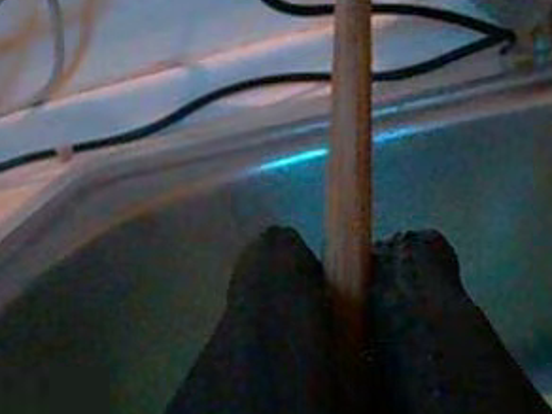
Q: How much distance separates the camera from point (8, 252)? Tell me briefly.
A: The camera is separated from point (8, 252) by 319 millimetres.
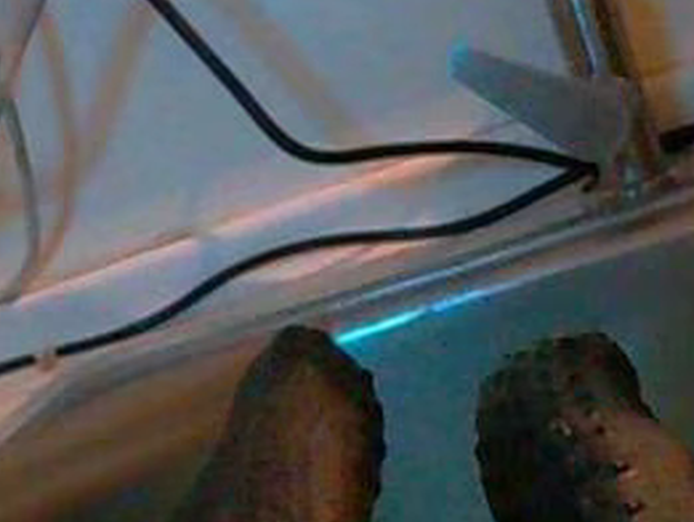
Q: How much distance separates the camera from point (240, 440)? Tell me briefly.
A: The camera is separated from point (240, 440) by 83 millimetres.
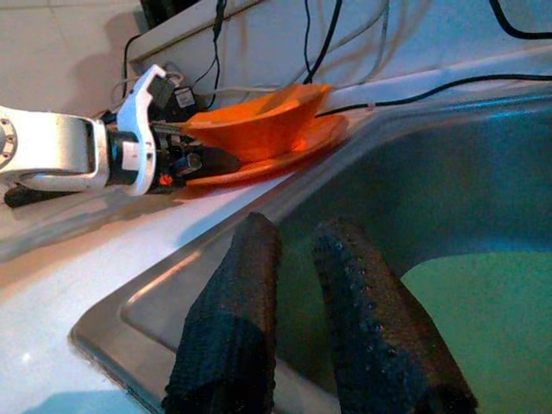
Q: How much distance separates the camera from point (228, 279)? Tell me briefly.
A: The camera is separated from point (228, 279) by 71 millimetres.
